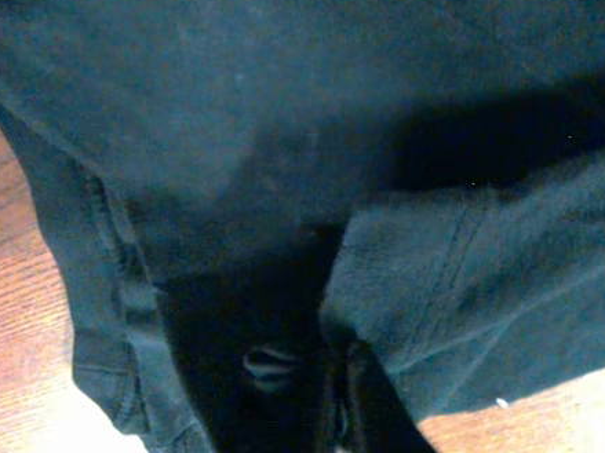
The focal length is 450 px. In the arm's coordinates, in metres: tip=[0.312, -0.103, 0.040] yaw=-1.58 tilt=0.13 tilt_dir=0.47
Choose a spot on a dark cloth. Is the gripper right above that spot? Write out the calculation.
Dark cloth: pixel (434, 156)
Where the gripper would land: (349, 293)
Offset right in the picture ≈ 0.023 m
Offset up in the picture ≈ 0.035 m
Picture right, in the arm's axes = (cos(yaw), sin(yaw)) = (cos(-1.58), sin(-1.58)) = (-0.009, -1.000)
Picture up, in the arm's axes = (-sin(yaw), cos(yaw)) = (1.000, -0.009)
Move = offset right × picture right + offset up × picture up = 0.023 × (-0.009, -1.000) + 0.035 × (1.000, -0.009) = (0.035, -0.023) m
Goal = tip + move = (0.312, -0.103) + (0.035, -0.023) = (0.347, -0.126) m
Length of the move = √(0.035² + (-0.023)²) = 0.042 m
Lined up (within 0.02 m)? 0.042 ≥ 0.02, so no
